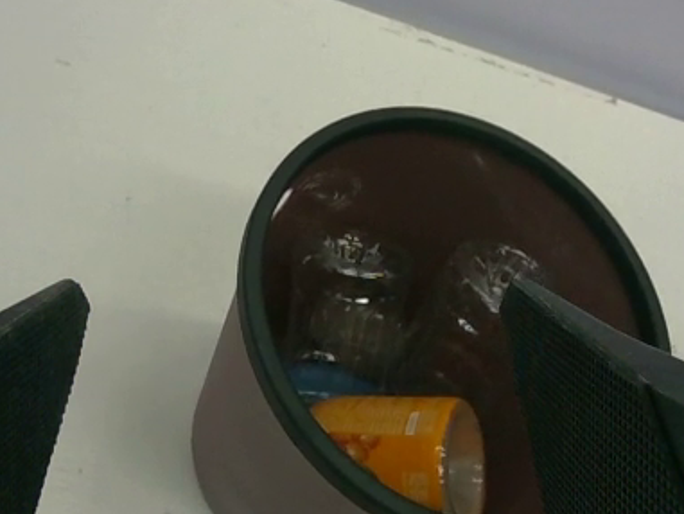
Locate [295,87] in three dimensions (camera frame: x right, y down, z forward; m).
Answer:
(-0.044, -0.160, 0.653)

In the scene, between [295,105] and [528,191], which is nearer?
[528,191]

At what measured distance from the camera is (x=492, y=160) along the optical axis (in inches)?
13.83

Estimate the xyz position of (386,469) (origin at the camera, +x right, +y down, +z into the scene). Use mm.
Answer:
(19, 92, 310)

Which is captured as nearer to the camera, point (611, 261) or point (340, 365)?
point (611, 261)

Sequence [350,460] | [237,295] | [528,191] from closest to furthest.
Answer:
[350,460] < [237,295] < [528,191]

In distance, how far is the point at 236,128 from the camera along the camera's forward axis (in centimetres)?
60.8

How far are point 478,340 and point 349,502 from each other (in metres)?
0.12

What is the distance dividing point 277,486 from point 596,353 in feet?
0.78

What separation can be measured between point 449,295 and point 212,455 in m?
0.16

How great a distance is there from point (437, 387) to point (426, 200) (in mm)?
99

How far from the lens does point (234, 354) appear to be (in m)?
0.30

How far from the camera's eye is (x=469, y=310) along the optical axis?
351 mm

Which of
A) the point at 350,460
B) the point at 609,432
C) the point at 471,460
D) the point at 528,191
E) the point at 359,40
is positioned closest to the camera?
the point at 609,432

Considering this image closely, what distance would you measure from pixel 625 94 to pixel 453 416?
2.124ft

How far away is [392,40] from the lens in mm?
730

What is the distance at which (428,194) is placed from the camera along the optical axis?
1.213 feet

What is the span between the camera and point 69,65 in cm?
58.1

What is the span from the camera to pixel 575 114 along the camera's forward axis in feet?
2.52

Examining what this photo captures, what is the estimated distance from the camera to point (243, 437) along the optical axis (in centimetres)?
32.3

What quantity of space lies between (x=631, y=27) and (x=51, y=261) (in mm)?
645

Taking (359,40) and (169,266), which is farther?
(359,40)

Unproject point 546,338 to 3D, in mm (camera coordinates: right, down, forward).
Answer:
(35, 14, 122)
